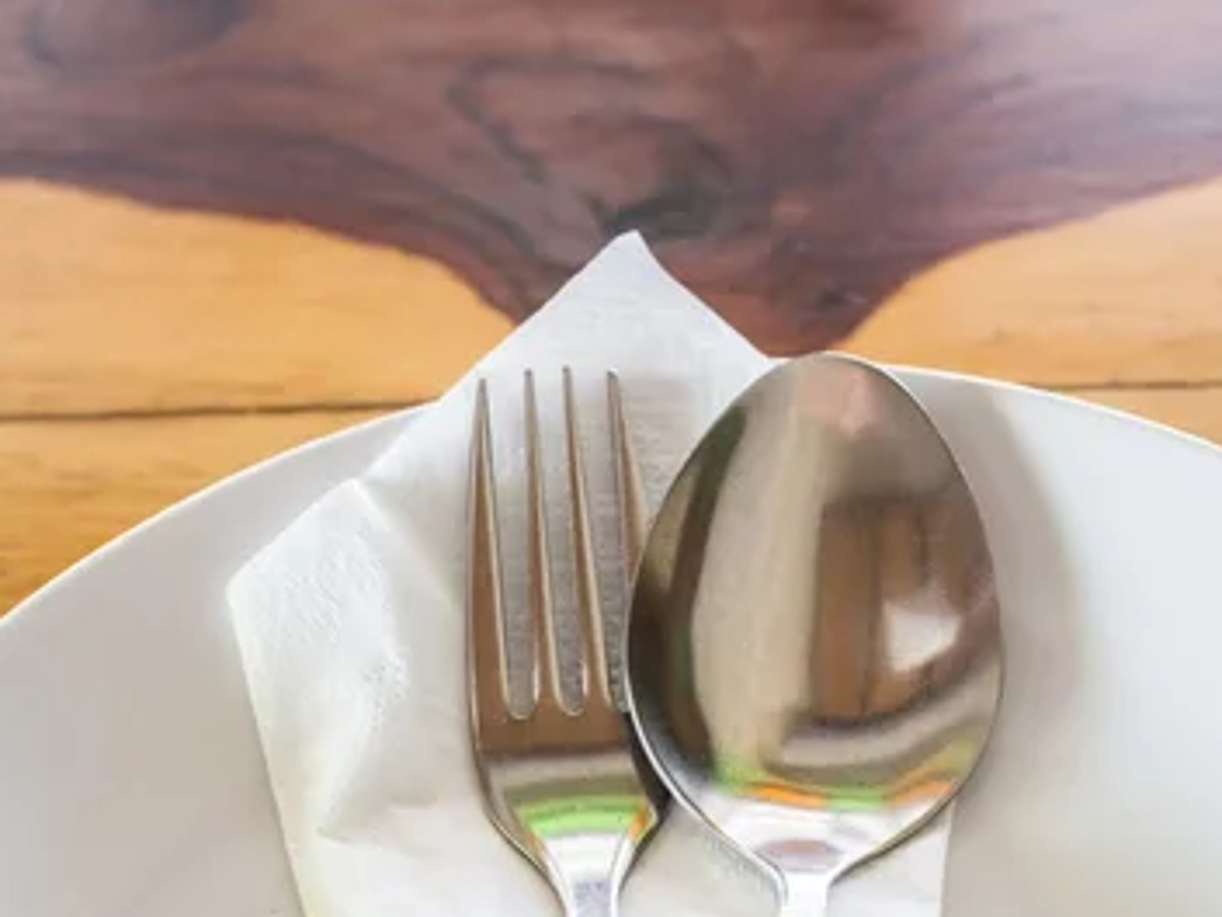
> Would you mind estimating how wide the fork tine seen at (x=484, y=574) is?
4 mm
